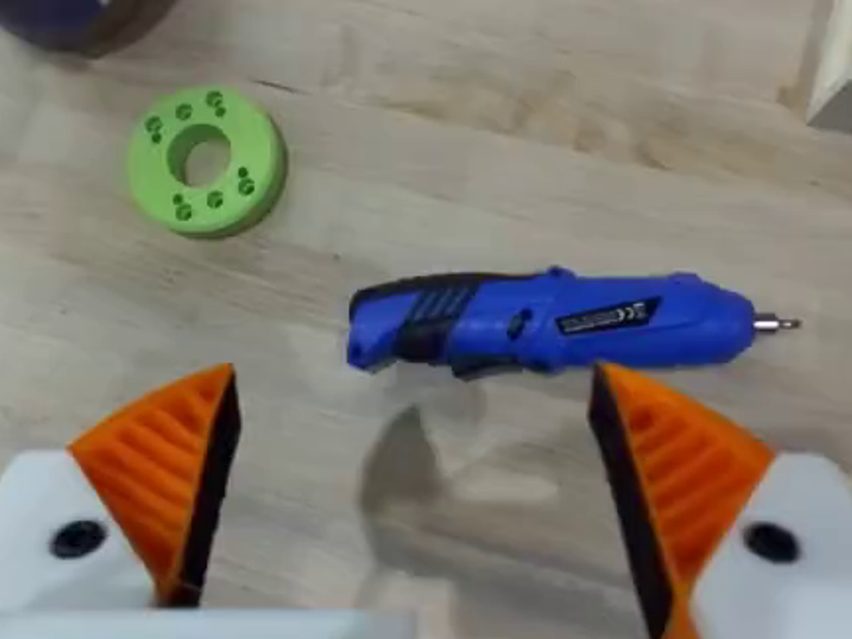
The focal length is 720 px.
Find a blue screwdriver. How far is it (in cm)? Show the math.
Position in the image: (547, 322)
Edge pixels: (350, 330), (756, 310)
Size in the image = √((756 − 350)² + (330 − 310)²) = 406 px
True size ≈ 19.9 cm
Distance = focal length × true size / size in the image = 720 × 19.9 / 406 = 35.3 cm
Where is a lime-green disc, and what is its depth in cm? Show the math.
Position in the image: (210, 210)
Edge pixels: (129, 162), (284, 162)
Size in the image = 284 − 129 = 155 px
True size ≈ 9.0 cm
Distance = focal length × true size / size in the image = 720 × 9.0 / 155 = 41.8 cm
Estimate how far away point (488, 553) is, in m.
0.38
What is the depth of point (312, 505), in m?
0.40
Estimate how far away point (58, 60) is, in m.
0.45
